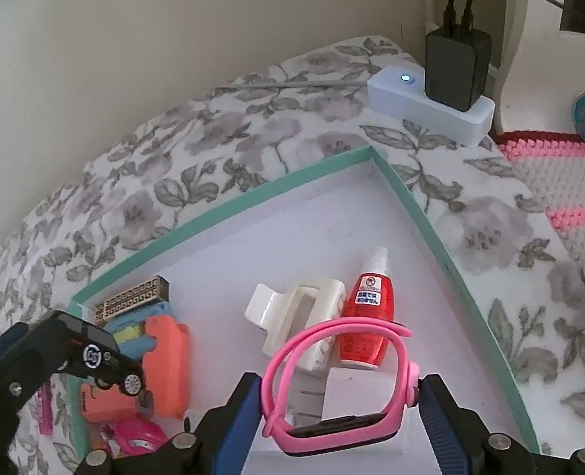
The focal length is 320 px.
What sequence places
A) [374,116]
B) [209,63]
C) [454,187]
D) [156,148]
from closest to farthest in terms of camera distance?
[454,187] < [374,116] < [156,148] < [209,63]

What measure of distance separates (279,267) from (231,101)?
260 mm

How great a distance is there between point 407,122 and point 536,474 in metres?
0.282

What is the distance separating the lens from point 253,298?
0.174 metres

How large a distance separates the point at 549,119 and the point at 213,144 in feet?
1.141

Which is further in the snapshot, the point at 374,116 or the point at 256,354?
the point at 374,116

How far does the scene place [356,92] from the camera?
0.315 m

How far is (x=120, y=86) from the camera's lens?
40.7 centimetres

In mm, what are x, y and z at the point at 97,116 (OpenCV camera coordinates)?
(-323, -211, 428)

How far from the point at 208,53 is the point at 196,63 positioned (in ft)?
0.077

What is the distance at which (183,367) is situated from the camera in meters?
0.190

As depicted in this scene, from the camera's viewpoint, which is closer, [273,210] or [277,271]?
[277,271]

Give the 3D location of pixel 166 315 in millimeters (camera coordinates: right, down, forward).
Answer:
(-88, 50, 202)

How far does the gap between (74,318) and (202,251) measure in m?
0.135

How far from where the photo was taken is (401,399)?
0.099 meters

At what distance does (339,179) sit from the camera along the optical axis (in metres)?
0.236

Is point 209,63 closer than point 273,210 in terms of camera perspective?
No

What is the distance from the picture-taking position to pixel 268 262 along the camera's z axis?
0.225m

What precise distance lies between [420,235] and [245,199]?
0.405 ft

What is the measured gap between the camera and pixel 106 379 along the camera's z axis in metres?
0.124

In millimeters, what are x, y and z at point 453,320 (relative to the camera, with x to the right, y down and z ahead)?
(94, 47, 165)

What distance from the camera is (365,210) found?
22.4cm

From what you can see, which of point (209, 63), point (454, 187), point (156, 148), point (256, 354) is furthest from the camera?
point (209, 63)
